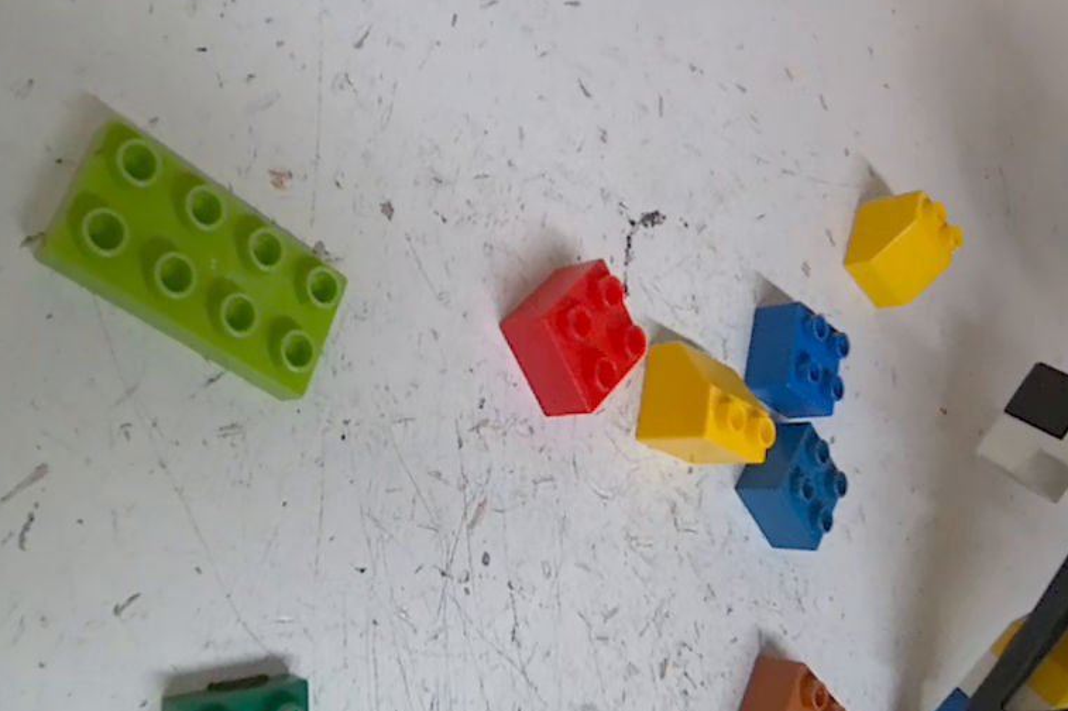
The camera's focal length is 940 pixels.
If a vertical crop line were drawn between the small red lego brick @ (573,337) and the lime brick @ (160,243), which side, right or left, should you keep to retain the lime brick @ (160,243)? left
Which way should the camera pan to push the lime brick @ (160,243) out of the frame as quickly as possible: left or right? right
